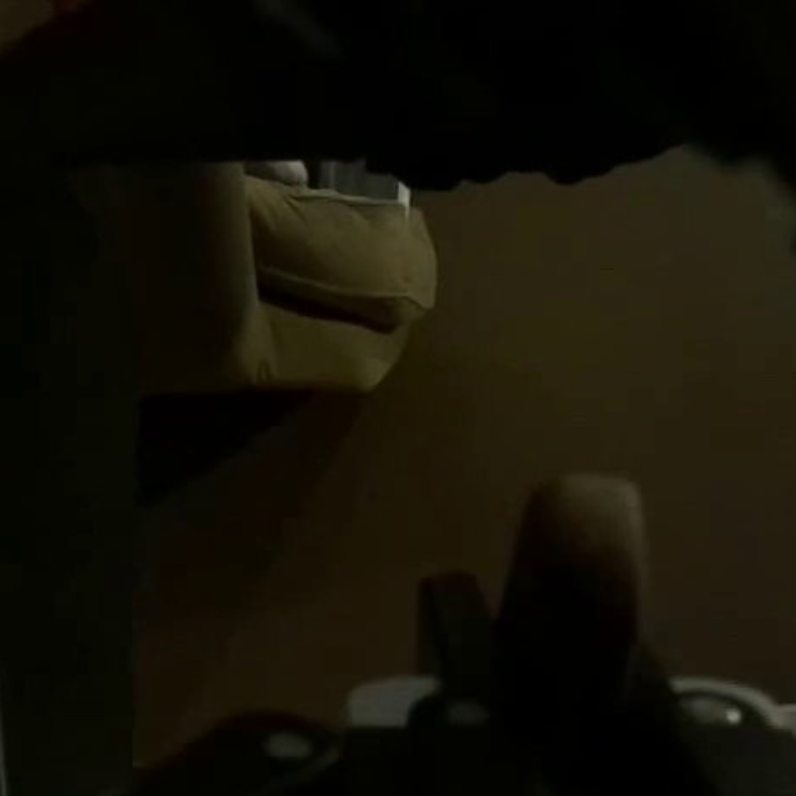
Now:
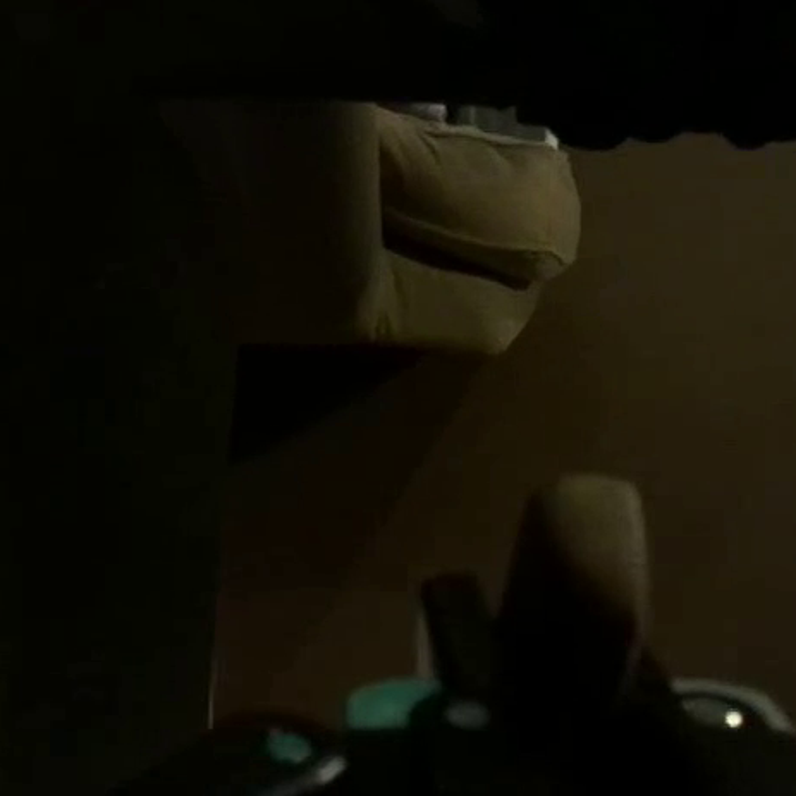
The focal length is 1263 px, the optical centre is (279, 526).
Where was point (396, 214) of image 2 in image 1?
[267, 269]
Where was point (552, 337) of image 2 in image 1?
[419, 375]
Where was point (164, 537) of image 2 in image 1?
[95, 507]
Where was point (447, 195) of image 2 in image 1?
[312, 250]
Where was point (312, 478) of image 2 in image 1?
[209, 518]
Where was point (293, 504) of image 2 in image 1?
[193, 543]
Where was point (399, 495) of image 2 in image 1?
[291, 528]
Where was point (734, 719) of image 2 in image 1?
on the gripper
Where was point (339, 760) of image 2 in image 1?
on the gripper
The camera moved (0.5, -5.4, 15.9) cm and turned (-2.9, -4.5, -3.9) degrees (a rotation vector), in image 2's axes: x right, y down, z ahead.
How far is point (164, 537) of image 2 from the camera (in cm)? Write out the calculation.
Match in image 1: (95, 507)
Lens distortion: small
With the camera's turn undone = (95, 507) rotated by (2.9, 4.5, 3.9) degrees = (199, 434)
Shift in y = 434 - 537 = -103 px
Pixels from centre = 434 - 526 = -92 px
Depth = (focal length * move down - pixels from centre * move ahead) / shift = (1263 * (-5.4) - (-92) * 15.9) / (-103) = (-6820.2 - (-1462.8)) / (-103) = -5357.4 / (-103) = 52.0 cm
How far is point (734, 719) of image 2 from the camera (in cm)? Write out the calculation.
Match in image 1: it moves with the camera, so can't triangulate
Estimated depth: about 12.8 cm
